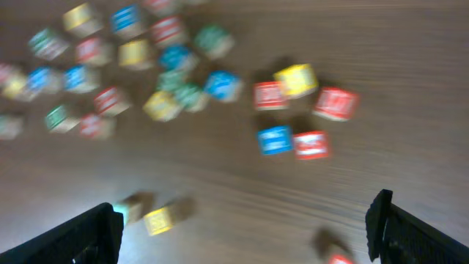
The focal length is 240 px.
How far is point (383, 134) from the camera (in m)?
0.286
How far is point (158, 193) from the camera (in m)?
0.364
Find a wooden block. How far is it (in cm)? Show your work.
Position in the image: (295, 77)
Opposite edges: (290, 67), (303, 95)
Size in pixels = sqrt((303 - 290)^2 + (95 - 67)^2) = 31 px
Actual size ≈ 3.7 cm
Depth = focal length * actual size / size in pixels = 240 * 3.7 / 31 = 28.6 cm
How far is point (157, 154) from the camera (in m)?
0.369
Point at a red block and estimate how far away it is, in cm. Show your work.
Position in the image: (271, 100)
Opposite edges: (269, 82), (271, 109)
Size in pixels = sqrt((271 - 269)^2 + (109 - 82)^2) = 27 px
Actual size ≈ 3.3 cm
Depth = focal length * actual size / size in pixels = 240 * 3.3 / 27 = 29.3 cm
